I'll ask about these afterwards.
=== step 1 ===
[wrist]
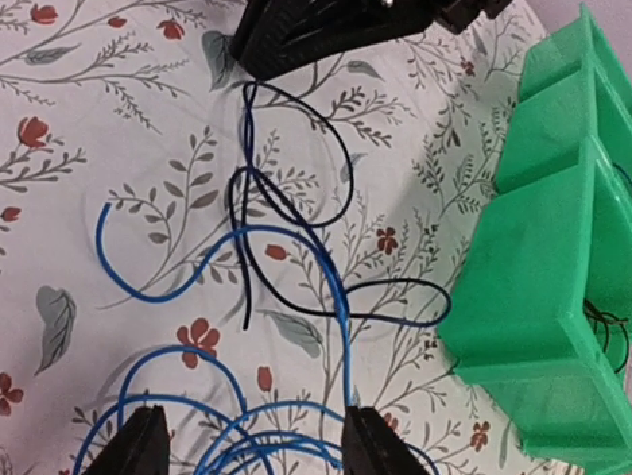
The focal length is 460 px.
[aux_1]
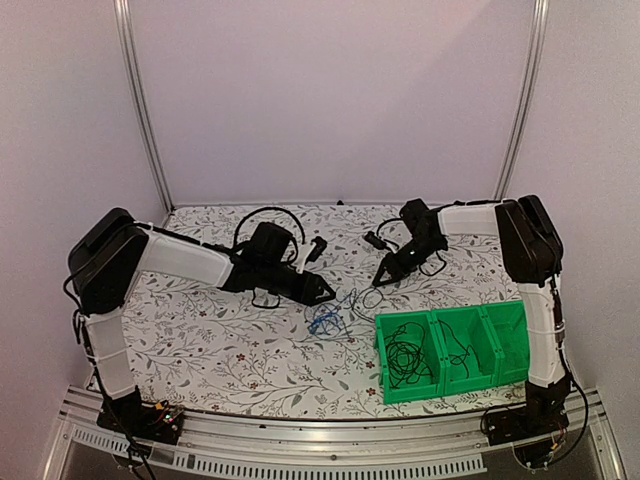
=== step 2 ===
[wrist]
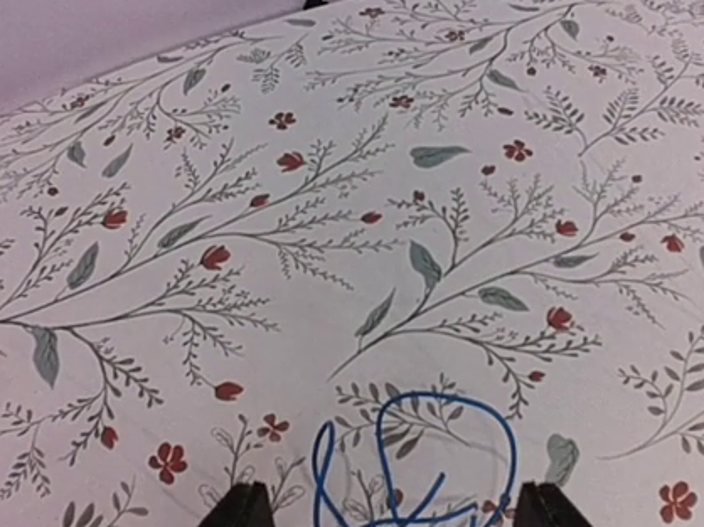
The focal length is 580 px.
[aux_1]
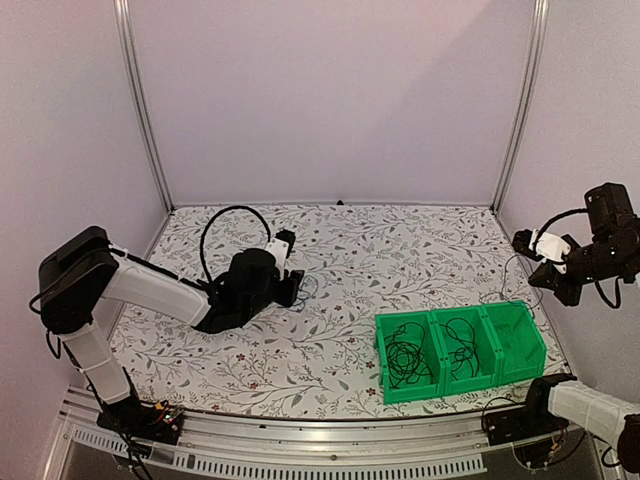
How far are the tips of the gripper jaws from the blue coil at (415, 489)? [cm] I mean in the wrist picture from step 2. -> Straight-line range from the fingertips to the blue coil at (415, 489): 11.2 centimeters.
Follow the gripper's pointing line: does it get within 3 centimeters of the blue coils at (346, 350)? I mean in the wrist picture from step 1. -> no
